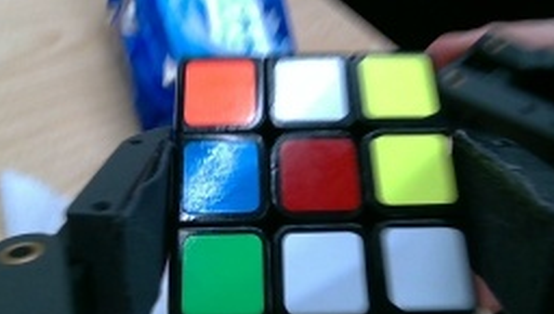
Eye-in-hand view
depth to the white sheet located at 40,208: 20.8 centimetres
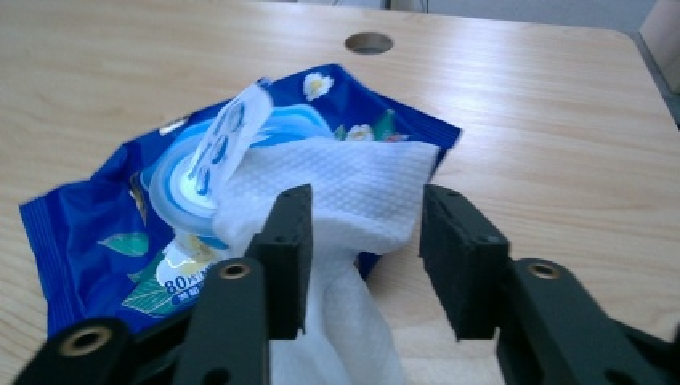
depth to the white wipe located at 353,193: 16.2 centimetres
